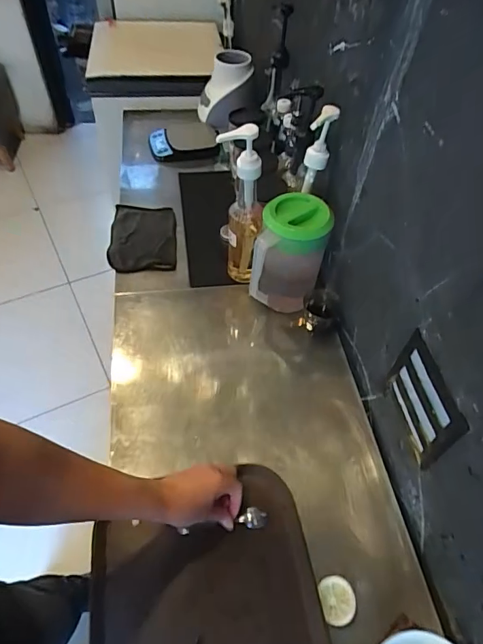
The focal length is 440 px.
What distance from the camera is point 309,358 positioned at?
0.892 metres

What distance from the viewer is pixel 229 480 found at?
619 mm

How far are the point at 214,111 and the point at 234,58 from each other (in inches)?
5.97

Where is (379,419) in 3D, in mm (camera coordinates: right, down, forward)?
(235, 166, 746)

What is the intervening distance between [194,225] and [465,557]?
3.701ft

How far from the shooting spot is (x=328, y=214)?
78.8 centimetres

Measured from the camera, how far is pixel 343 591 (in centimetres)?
60.9

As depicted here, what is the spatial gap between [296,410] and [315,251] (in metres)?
0.295

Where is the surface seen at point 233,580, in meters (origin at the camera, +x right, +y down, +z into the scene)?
(-0.011, 0.364, 0.617)

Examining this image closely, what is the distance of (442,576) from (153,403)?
20.65 inches

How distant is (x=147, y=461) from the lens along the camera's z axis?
73.3cm

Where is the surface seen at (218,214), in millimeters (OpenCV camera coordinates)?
(-69, -325, 1327)

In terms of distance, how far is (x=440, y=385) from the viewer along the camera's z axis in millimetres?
560

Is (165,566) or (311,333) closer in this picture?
(165,566)

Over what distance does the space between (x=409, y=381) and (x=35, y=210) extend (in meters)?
2.292

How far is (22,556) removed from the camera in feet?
3.521

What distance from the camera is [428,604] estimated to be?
0.616 m

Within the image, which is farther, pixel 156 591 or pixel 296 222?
pixel 296 222

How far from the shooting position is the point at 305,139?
0.841 meters

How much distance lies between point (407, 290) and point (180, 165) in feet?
2.836

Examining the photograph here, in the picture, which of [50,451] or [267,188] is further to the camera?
[267,188]

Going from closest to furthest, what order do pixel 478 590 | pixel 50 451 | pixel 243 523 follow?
1. pixel 50 451
2. pixel 478 590
3. pixel 243 523

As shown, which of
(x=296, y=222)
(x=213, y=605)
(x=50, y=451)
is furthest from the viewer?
(x=296, y=222)
